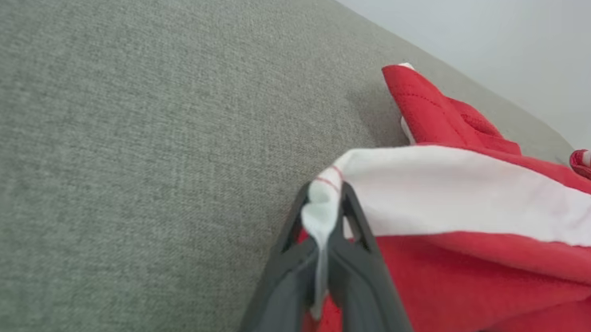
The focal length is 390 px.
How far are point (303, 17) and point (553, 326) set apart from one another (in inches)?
8.89

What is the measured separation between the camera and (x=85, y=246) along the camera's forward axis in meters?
0.107

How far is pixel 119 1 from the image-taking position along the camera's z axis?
0.168m

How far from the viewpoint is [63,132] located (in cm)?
12.1

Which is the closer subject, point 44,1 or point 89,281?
point 89,281

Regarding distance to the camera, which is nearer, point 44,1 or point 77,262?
point 77,262

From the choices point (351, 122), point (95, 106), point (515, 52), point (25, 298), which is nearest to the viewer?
point (25, 298)

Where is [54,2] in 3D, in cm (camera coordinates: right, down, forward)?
(-9.1, -6.2, 14.8)

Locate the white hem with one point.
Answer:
(322,203)

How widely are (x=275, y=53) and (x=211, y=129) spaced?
81mm

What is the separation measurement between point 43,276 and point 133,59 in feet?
0.288

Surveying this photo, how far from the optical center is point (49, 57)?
0.435 feet

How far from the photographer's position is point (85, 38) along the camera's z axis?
0.478ft

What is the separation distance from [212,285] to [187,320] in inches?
0.49

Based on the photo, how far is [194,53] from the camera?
17.5 centimetres

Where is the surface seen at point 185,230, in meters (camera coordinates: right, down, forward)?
(-0.034, 0.020, 0.124)

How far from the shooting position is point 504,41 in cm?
59.4

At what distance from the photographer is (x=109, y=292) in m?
0.104
